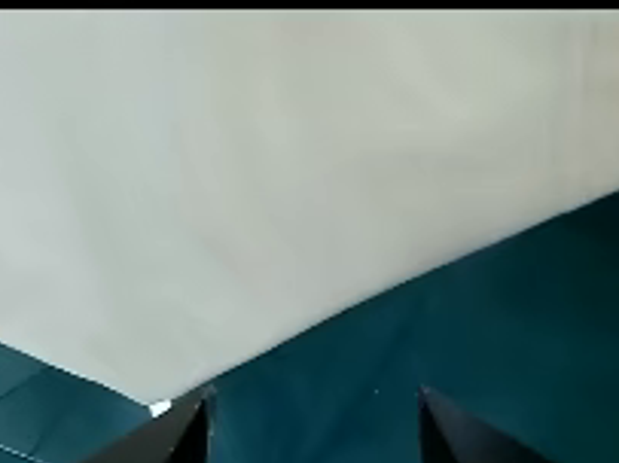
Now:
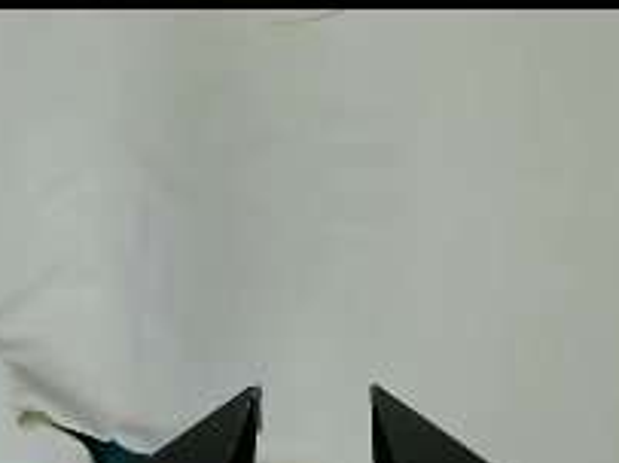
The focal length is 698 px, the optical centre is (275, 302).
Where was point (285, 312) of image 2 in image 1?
[111, 56]
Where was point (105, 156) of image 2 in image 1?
out of view
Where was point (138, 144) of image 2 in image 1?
out of view
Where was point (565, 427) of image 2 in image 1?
[544, 109]
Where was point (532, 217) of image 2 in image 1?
out of view
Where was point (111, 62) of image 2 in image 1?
out of view
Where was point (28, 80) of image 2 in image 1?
out of view
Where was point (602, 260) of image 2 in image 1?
out of view
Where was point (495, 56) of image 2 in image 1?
out of view
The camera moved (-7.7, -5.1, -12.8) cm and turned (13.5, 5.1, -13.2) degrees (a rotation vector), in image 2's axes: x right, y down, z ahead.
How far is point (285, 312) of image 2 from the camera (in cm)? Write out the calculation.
Match in image 1: (111, 56)
Lens distortion: small
Without the rotation = (111, 56) rotated by (-13.5, -5.1, 13.2) degrees = (96, 189)
Shift in x = 96 − 285 = -189 px
Pixels from centre = 96 − 275 = -179 px
Depth = (focal length × move right − pixels from centre × move ahead) ÷ shift = (698 × (-7.7) − (-179) × (-12.8)) ÷ (-189) = (-5374.6 − 2291.2) ÷ (-189) = -7665.8 ÷ (-189) = 40.6 cm
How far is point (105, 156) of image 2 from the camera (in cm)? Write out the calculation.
Match in image 1: out of view, so can't triangulate
Depth ≈ 45.9 cm
